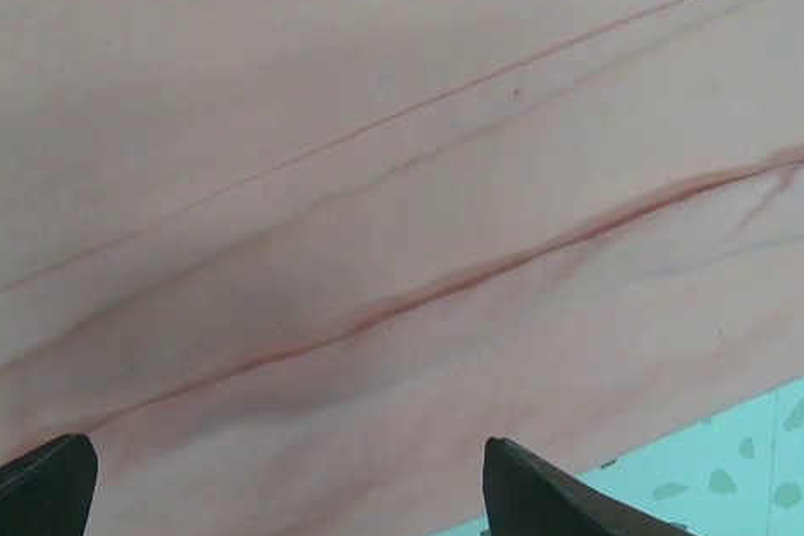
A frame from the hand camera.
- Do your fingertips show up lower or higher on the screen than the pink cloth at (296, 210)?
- lower
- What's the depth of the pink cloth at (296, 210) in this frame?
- about 18.8 cm
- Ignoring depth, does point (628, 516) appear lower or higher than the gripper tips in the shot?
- lower
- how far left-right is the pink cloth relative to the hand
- right: 0.1 cm
